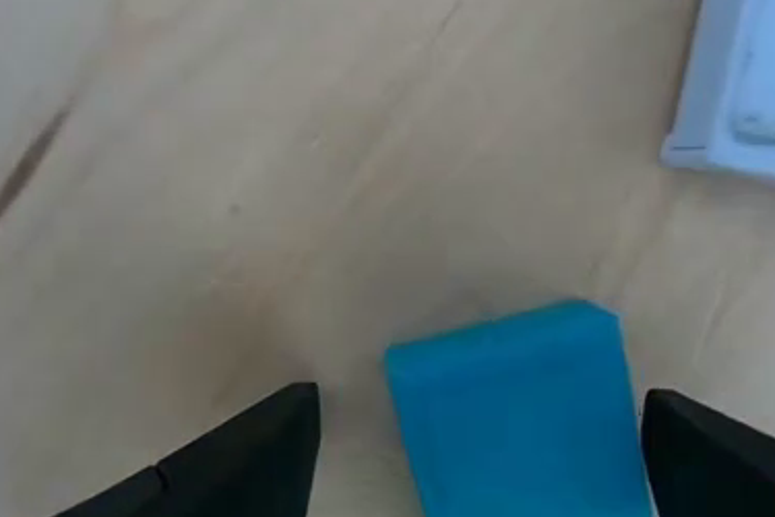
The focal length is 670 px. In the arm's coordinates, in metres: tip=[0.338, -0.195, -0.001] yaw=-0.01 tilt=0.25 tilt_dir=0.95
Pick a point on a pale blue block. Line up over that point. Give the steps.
Pale blue block: pixel (513, 396)
Where the gripper would land: (477, 415)
Gap right in the image ≈ 0.002 m
Gap up in the image ≈ 0.006 m
Image right, in the arm's axes = (cos(yaw), sin(yaw)) = (cos(-0.01), sin(-0.01)) = (1.000, -0.010)
Image up, in the arm's axes = (-sin(yaw), cos(yaw)) = (0.010, 1.000)
Move = gap right * image right + gap up * image up = 0.002 * (1.000, -0.010) + 0.006 * (0.010, 1.000) = (0.002, 0.006) m
Goal = tip + move = (0.338, -0.195) + (0.002, 0.006) = (0.340, -0.189) m
Length of the move = sqrt(0.002^2 + 0.006^2) = 0.006 m
Already lined up (within 0.02 m)? 0.006 < 0.02, so yes
